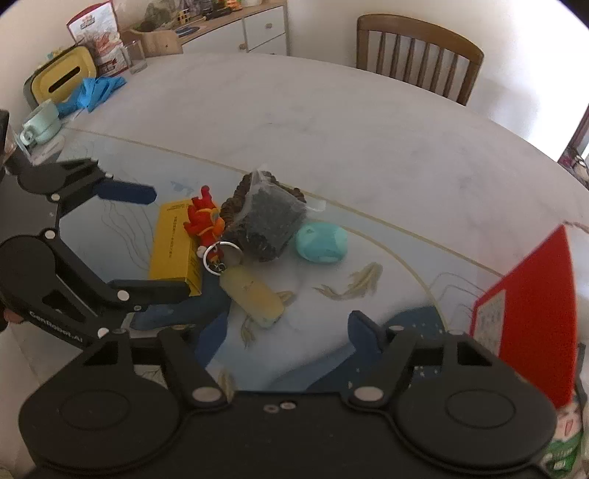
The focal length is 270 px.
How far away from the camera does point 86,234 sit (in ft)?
0.723

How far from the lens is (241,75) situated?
36.0 centimetres

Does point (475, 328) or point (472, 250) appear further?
point (472, 250)

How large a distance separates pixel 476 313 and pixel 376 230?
0.331 feet

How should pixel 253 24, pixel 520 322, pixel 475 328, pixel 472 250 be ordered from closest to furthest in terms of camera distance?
1. pixel 520 322
2. pixel 475 328
3. pixel 472 250
4. pixel 253 24

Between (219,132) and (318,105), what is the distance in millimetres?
122

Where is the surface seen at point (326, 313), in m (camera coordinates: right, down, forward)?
(0.023, 0.040, 0.176)

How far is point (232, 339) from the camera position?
17.0 cm

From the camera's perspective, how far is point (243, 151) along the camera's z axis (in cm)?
26.0

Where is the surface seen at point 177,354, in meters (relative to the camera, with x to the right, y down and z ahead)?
(-0.032, 0.029, 0.070)

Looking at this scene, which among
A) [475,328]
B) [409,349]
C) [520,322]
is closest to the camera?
[409,349]

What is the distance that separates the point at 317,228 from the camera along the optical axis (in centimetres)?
18.4

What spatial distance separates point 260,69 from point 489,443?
1.572 ft

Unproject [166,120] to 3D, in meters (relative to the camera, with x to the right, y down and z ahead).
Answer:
(-0.166, -0.176, 0.310)

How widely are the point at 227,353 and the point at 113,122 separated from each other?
0.401 m

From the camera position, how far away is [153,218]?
224 mm

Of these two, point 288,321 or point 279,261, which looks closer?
point 288,321

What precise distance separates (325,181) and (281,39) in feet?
3.132

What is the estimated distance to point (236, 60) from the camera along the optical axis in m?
0.399

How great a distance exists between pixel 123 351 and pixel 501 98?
1.151 metres

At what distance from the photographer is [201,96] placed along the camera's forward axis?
334 mm

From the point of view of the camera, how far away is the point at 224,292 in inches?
7.34

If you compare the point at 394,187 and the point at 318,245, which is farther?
the point at 394,187
